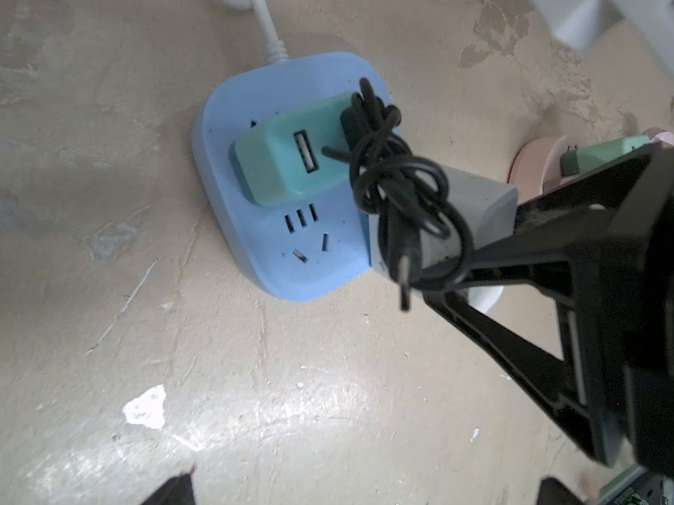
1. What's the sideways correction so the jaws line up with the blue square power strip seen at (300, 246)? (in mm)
32 millimetres left.
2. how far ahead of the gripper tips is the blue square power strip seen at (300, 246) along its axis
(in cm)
9.1 centimetres.
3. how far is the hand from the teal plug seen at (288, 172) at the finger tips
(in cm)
8.7 centimetres.
